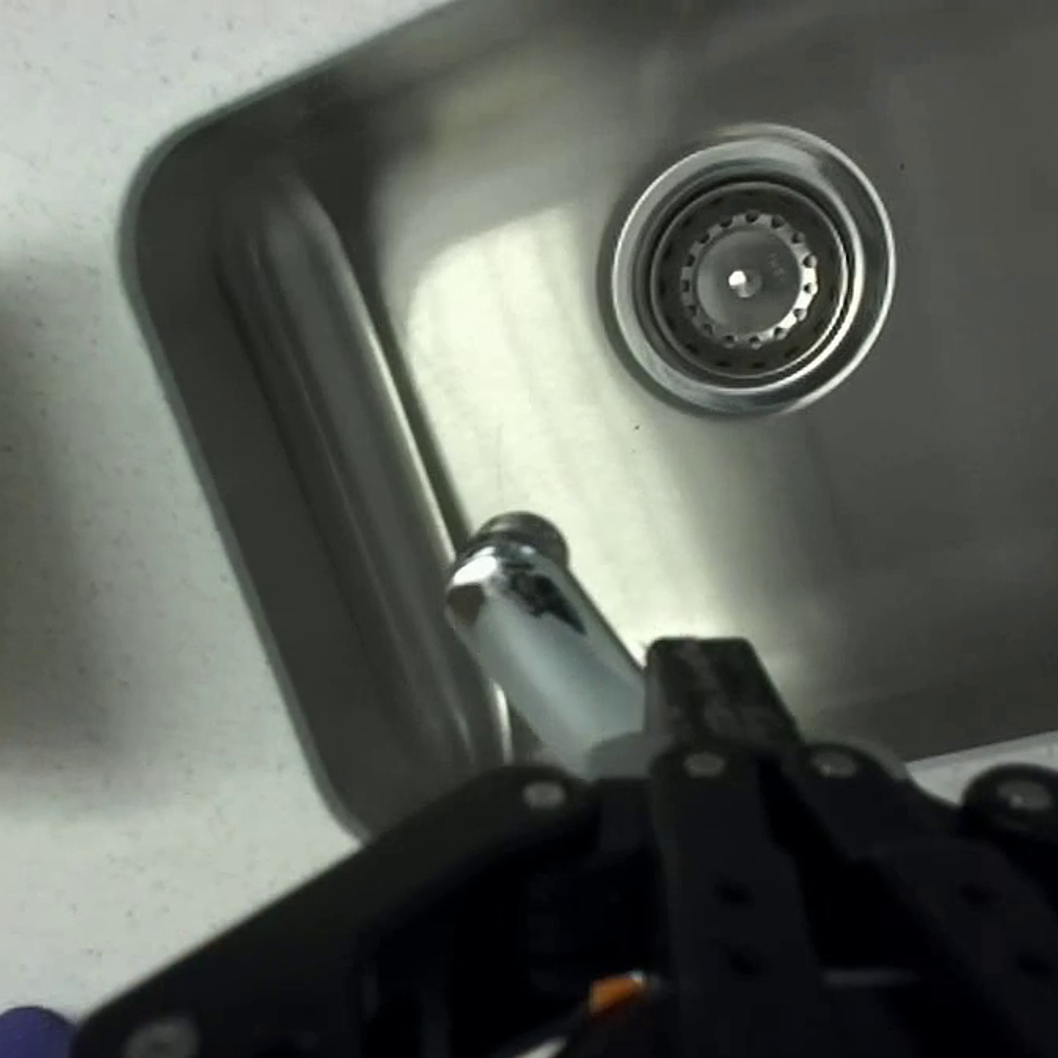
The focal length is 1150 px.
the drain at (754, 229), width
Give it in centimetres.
11.9 centimeters
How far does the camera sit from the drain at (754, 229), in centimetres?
49.4 centimeters
